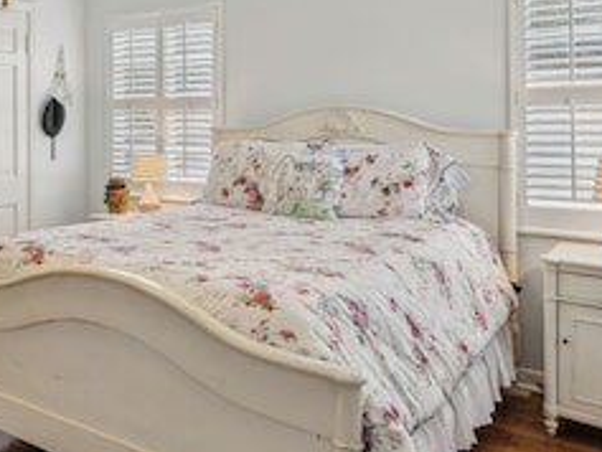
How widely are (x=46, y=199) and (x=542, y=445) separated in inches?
131

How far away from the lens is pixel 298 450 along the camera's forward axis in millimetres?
2124

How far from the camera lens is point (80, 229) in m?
3.11

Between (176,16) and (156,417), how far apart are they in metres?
3.26

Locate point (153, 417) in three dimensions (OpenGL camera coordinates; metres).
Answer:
(-0.49, -0.61, -2.36)

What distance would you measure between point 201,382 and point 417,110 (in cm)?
248

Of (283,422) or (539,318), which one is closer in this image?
(283,422)

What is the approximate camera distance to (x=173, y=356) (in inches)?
89.0

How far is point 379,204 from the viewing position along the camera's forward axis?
3766 mm

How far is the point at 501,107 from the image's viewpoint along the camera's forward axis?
4.08 m

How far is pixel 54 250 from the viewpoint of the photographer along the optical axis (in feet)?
8.74

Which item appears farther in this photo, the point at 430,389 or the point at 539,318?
the point at 539,318

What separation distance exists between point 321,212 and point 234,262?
1188mm

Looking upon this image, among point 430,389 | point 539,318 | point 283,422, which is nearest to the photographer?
point 283,422

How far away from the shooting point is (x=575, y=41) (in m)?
3.89

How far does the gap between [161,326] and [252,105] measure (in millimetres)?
2645

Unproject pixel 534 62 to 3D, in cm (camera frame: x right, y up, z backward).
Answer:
(111, 85, -398)

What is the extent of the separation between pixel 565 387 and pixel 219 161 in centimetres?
194

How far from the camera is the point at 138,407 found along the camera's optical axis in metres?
2.39

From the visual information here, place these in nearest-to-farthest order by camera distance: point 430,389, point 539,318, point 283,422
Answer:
point 283,422, point 430,389, point 539,318

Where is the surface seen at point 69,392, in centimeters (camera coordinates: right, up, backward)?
(-82, -59, -252)

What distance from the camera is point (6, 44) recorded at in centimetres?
451
